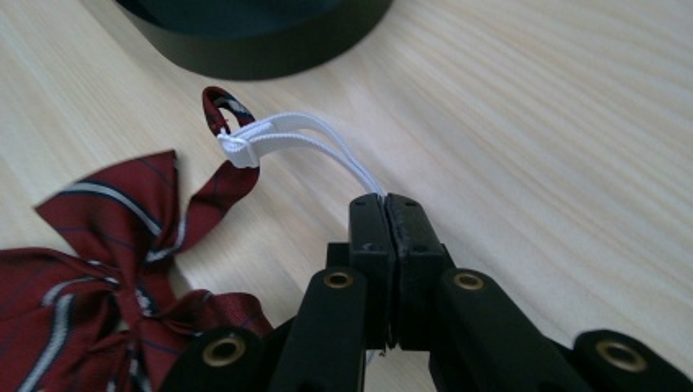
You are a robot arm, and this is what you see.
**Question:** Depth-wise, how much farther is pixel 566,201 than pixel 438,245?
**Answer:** 6.4 cm

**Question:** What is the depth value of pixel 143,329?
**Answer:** 12.2 cm

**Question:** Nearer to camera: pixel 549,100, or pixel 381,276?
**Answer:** Pixel 381,276

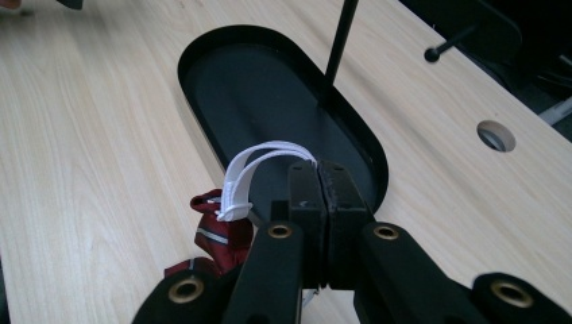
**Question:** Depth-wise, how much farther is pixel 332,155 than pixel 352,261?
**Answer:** 24.6 cm

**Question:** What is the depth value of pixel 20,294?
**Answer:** 23.1 cm

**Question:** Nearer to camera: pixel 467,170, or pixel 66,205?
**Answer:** Pixel 66,205

